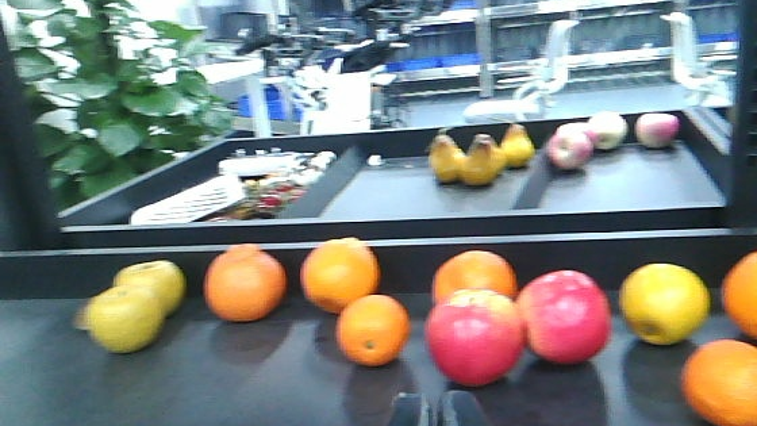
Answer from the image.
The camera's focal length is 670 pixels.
For the lemon to be deleted by the crop, which half of the frame should be trimmed off, left or right?
right
If the robot turns its camera a little to the left, does the lemon move toward the middle of the view?
no
